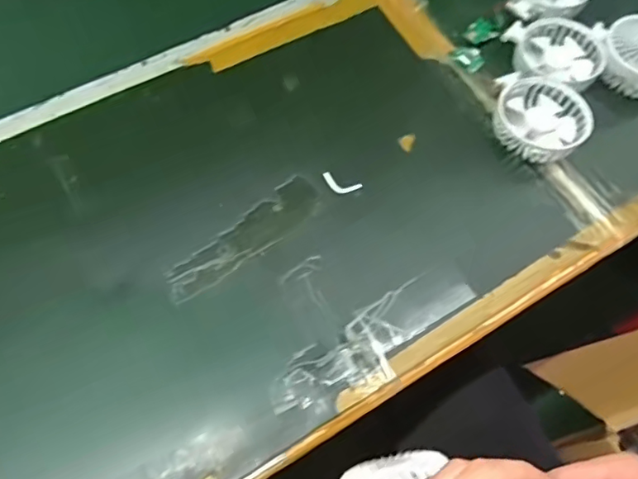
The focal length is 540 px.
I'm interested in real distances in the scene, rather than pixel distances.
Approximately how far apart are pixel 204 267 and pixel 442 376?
11.30 inches

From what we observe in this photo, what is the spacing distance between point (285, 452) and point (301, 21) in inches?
17.74

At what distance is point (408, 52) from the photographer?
59.3cm

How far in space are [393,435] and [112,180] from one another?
0.409 metres

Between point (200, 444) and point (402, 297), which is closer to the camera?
point (200, 444)

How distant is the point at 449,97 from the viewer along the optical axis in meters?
0.566

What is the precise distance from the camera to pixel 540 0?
60.0 centimetres

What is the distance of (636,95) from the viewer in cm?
56.7

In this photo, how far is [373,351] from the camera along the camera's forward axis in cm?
44.9

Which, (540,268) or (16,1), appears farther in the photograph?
(16,1)

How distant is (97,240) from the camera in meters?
0.508

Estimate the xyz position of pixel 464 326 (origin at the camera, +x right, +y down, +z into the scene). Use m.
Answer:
(0.125, 0.075, 0.463)

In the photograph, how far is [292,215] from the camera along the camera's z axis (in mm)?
501

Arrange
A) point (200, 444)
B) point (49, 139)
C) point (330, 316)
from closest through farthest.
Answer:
point (200, 444) < point (330, 316) < point (49, 139)

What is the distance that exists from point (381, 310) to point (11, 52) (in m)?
1.413

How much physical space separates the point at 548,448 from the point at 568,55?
0.420 meters

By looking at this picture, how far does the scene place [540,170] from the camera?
0.528m

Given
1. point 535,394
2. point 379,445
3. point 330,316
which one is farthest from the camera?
point 535,394

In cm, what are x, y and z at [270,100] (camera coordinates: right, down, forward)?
(-5.2, -14.8, 57.1)

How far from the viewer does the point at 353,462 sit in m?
0.610

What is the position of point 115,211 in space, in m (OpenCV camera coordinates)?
(-0.196, -0.027, 0.513)

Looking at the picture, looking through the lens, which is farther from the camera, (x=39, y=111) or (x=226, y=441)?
(x=39, y=111)

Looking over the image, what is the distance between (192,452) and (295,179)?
25.6 cm
